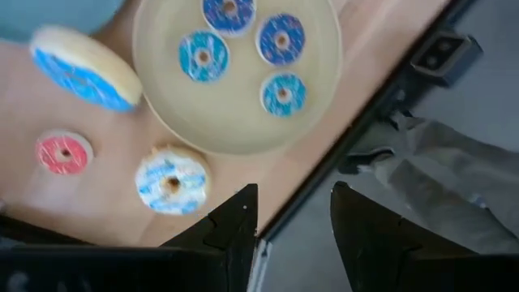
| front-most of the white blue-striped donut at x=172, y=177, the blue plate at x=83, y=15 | blue plate |
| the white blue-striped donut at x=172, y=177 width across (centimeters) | 7.8 |
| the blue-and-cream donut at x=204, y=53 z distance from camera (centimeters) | 24.5 |
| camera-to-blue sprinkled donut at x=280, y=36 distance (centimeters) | 25.0 |
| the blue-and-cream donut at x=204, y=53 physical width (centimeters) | 4.7 |
